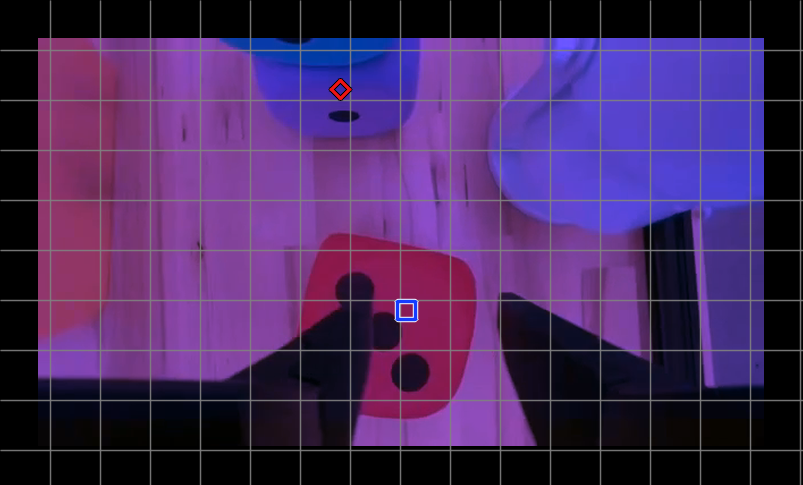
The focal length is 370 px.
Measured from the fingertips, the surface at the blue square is 5.6 centimetres away.
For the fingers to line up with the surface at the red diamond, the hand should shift 4.0 centimetres left.
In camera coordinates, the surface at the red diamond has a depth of 17.6 centimetres.
